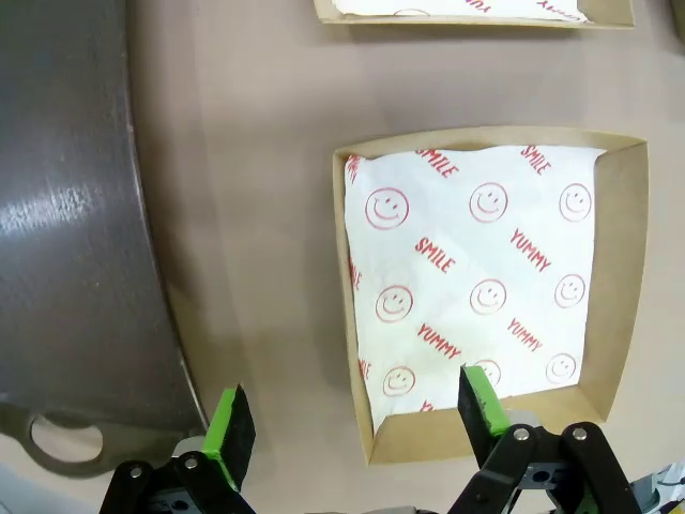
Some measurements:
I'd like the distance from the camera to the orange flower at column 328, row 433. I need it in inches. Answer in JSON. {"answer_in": null}
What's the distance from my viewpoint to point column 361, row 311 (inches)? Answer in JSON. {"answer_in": 6.9}
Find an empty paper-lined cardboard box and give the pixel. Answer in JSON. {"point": [621, 321]}
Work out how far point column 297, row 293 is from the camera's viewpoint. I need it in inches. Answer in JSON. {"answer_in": 6.9}
